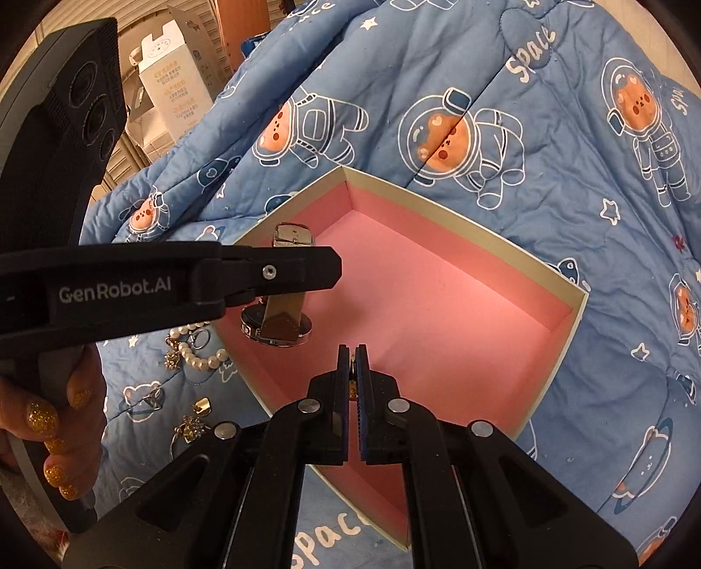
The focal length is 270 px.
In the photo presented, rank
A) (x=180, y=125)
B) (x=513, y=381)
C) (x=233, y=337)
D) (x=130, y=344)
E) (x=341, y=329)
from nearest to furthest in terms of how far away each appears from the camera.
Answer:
1. (x=513, y=381)
2. (x=233, y=337)
3. (x=341, y=329)
4. (x=130, y=344)
5. (x=180, y=125)

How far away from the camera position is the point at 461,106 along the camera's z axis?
15.7 cm

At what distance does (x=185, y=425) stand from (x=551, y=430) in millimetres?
248

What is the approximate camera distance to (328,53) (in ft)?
0.71

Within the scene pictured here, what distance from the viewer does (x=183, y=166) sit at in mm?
235

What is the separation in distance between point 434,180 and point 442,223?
2.08 inches

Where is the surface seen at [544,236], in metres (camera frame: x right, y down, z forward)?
(0.154, -0.037, 0.171)

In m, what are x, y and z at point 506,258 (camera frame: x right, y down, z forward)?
(0.092, -0.014, 0.140)

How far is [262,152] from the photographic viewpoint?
0.22 m

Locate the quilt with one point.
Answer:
(482,65)

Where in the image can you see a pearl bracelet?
(197, 355)

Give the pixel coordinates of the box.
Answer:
(460, 215)

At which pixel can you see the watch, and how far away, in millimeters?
(285, 306), 118 millimeters

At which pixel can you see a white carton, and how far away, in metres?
[173,91], 0.337 metres

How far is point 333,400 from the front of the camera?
0.271ft

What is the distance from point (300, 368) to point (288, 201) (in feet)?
0.39

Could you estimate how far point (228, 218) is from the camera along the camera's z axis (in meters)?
0.28

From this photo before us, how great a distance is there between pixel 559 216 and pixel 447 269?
0.361 ft

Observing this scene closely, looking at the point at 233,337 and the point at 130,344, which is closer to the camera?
the point at 233,337

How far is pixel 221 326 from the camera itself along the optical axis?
0.15 metres

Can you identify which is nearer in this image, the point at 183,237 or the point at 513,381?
the point at 513,381

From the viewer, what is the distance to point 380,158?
0.21 m
